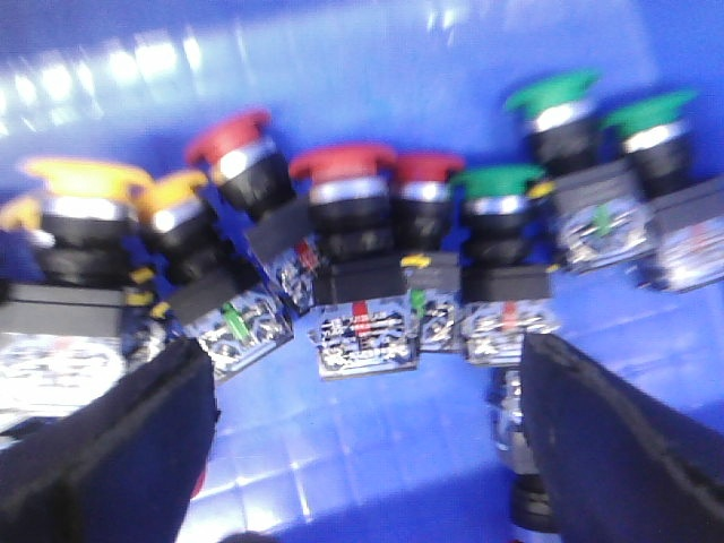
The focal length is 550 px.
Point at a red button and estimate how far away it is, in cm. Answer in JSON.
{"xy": [347, 161], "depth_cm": 18.7}
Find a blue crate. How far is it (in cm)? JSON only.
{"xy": [386, 457], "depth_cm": 23.6}
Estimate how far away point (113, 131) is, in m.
0.229
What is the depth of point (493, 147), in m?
0.245
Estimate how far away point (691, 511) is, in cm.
6.2
